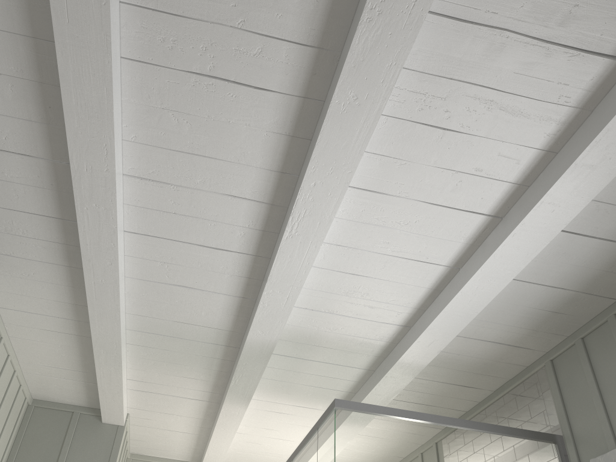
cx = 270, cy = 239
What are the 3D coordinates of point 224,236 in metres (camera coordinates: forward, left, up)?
(2.39, 0.21, 0.01)

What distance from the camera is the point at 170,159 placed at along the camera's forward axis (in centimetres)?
205

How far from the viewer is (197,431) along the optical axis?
440 centimetres

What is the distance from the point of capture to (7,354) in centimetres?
342

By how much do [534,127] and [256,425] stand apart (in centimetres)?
316

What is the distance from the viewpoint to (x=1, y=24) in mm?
1664

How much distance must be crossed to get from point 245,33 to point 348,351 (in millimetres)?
2051

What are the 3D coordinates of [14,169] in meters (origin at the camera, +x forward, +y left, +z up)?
(2.16, 1.04, 0.28)

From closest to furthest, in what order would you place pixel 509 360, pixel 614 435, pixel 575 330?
pixel 614 435, pixel 575 330, pixel 509 360

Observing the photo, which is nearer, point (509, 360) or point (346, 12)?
point (346, 12)

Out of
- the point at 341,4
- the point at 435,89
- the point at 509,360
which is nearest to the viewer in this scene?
the point at 341,4

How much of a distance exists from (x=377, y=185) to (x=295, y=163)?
0.33 meters

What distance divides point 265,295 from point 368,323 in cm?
65

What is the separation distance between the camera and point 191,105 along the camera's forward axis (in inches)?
72.6

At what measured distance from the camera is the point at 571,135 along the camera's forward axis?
181 centimetres

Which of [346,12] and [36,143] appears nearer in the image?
[346,12]

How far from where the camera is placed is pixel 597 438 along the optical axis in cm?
250

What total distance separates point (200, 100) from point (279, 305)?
1.16 metres

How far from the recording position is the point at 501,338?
2.87m

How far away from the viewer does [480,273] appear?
229 cm

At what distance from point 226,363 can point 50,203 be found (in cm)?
158

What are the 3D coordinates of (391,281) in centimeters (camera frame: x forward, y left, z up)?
(255, -58, -20)

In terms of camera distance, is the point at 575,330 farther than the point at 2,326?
No
